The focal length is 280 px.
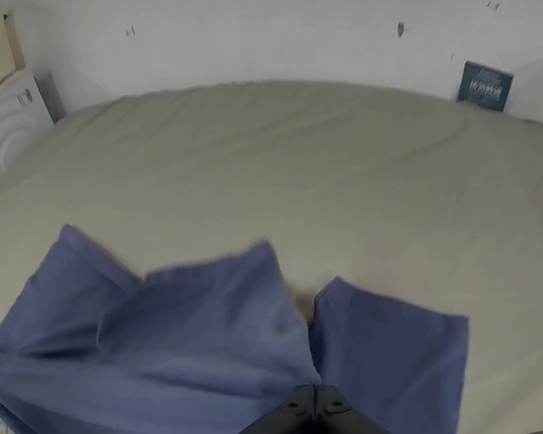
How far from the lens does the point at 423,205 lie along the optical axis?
36.7 cm

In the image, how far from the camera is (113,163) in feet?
1.930

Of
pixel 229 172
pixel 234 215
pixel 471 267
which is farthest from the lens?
pixel 229 172

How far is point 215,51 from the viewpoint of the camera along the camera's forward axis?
0.925m

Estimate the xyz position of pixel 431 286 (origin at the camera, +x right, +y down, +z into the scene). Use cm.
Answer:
(18.1, 7.5, 27.8)

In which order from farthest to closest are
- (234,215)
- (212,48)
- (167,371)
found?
1. (212,48)
2. (234,215)
3. (167,371)

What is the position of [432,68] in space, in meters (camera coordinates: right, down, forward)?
(0.484, -0.510, 0.742)

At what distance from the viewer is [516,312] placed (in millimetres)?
230

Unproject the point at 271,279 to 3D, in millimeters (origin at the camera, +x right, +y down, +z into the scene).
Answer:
(0, 68, 307)

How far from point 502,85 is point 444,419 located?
1.005 m

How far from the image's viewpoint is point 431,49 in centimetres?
70.5

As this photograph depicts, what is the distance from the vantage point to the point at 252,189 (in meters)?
0.432

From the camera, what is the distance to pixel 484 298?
25.2cm

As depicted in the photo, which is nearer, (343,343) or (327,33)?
(343,343)

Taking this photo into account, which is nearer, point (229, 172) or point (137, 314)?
point (137, 314)

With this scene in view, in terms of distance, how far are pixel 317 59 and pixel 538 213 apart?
0.792 meters

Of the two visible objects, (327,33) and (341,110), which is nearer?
(341,110)

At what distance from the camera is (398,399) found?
0.657 feet

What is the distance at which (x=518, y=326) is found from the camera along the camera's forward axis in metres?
0.218

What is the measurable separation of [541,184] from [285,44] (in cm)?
83.8

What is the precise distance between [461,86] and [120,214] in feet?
3.312

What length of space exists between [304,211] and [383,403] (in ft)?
0.853

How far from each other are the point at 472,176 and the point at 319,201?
282 mm
